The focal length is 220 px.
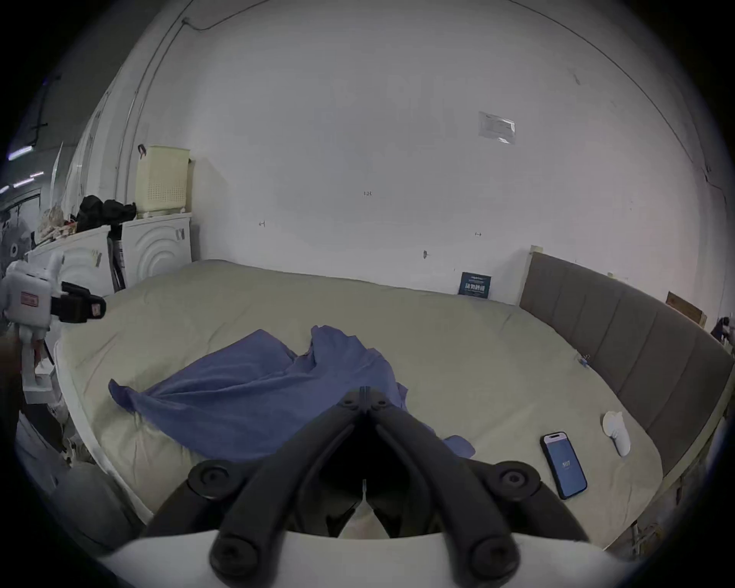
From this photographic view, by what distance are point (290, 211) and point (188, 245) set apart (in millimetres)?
827

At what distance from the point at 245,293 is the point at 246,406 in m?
0.585

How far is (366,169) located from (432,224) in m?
0.449

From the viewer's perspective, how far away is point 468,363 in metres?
0.507

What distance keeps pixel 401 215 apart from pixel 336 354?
0.834 m

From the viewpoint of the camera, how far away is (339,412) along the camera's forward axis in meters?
0.084

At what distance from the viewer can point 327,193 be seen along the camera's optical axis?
3.572ft

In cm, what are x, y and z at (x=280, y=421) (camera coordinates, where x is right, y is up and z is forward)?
(-14.5, -21.0, 30.1)

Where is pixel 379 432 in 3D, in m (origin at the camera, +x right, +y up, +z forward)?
(0.005, -0.054, 0.074)

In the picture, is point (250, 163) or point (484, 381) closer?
point (484, 381)

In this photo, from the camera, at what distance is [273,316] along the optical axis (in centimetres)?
65.1

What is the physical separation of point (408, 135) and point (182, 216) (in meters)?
1.498

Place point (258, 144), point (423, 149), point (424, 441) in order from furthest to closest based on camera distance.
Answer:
point (258, 144) > point (423, 149) > point (424, 441)

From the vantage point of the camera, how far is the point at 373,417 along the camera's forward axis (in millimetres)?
82

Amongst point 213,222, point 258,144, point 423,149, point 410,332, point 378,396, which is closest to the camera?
point 378,396

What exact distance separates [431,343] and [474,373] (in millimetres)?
156

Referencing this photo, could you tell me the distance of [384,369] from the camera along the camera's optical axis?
17.63 inches

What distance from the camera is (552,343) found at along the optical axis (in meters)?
0.562

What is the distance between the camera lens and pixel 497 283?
1090 mm

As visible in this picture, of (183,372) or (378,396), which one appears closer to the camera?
(378,396)

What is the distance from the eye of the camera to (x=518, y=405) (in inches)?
13.95

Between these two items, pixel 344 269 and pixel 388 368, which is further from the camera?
pixel 344 269

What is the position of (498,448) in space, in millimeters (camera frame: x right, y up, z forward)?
(228, -268, 272)
